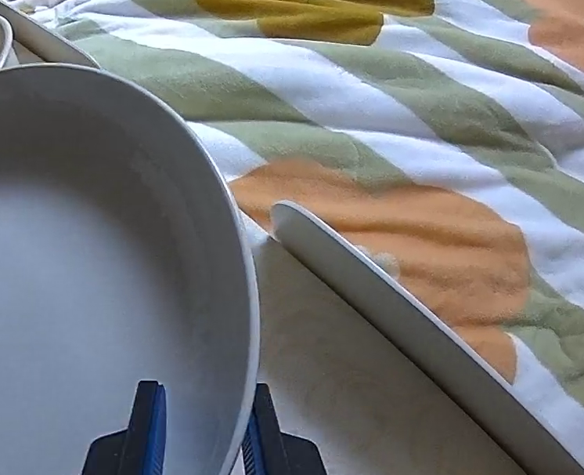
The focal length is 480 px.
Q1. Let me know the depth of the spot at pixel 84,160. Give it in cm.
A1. 14.3 centimetres

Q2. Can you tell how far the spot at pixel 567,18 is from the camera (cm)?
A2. 49.5 centimetres

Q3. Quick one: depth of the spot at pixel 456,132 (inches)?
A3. 16.5 inches

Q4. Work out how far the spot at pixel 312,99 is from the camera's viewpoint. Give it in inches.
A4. 16.4 inches

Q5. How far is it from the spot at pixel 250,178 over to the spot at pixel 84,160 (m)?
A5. 0.244 metres

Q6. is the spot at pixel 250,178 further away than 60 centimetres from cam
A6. no

